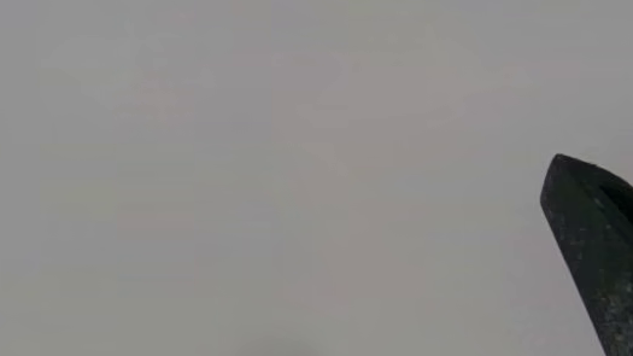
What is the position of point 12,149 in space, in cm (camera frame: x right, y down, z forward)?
(-10.5, -1.0, 25.8)

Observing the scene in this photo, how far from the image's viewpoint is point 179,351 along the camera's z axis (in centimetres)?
20.1

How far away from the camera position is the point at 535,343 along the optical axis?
206 mm

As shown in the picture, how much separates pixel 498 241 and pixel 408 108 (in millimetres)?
63

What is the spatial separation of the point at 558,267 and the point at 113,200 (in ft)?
0.430

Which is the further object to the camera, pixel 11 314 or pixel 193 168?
pixel 193 168

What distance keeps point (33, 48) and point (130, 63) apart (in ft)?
0.145

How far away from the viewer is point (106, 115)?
27.1cm

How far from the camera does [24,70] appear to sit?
11.43 inches

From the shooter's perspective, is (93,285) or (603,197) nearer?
(603,197)

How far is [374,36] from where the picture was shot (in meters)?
0.303

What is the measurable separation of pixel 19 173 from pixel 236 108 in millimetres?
78

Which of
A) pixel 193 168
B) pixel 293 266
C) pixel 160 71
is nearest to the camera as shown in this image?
pixel 293 266

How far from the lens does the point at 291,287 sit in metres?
0.217

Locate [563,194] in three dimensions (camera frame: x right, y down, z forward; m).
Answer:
(0.037, 0.003, 0.125)

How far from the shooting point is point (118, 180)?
24.6 centimetres

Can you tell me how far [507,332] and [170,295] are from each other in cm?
8.9

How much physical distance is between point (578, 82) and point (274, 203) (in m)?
0.116

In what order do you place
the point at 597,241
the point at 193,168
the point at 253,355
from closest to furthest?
the point at 597,241, the point at 253,355, the point at 193,168

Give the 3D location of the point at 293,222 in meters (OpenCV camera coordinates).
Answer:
(-0.008, 0.013, 0.234)

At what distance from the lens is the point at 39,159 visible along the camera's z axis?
0.833ft

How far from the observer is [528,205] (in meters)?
0.240
